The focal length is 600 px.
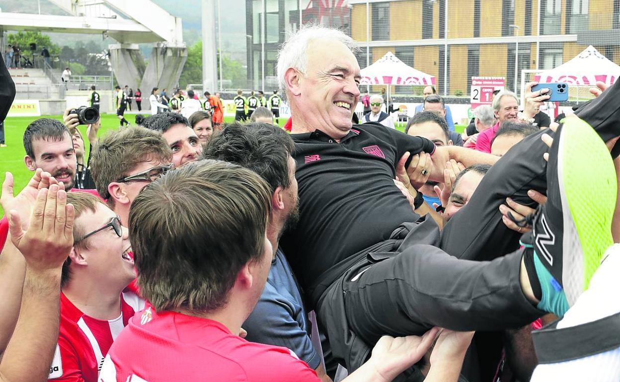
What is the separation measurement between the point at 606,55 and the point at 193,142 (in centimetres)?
2776

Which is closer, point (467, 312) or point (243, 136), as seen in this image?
point (467, 312)

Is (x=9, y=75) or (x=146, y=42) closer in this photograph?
(x=9, y=75)

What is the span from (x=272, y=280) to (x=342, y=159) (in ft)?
2.38

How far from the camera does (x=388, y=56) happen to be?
2362cm

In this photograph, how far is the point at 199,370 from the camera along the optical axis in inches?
57.9

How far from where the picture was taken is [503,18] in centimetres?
3048

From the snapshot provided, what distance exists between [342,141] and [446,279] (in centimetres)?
127

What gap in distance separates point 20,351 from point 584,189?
65.5 inches

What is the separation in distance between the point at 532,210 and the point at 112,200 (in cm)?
202

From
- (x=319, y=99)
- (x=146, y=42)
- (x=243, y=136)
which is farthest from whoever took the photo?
(x=146, y=42)

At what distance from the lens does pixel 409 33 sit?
33.2 meters

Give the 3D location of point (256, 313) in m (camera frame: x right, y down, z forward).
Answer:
(-0.19, 0.43, 2.10)

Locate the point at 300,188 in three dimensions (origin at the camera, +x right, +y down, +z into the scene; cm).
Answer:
(-4, -1, 270)

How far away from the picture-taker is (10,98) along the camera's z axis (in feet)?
7.73

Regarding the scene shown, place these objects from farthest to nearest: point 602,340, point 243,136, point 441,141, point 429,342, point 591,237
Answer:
point 441,141 > point 243,136 > point 429,342 > point 591,237 > point 602,340

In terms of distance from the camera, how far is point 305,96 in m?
3.04

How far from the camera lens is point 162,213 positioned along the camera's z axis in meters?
1.56

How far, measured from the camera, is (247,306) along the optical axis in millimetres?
1692

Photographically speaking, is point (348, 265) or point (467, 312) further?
point (348, 265)

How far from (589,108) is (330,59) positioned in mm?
1344

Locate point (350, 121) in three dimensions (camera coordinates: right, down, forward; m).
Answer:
(0.20, -0.34, 2.95)

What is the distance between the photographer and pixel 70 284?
7.82 ft
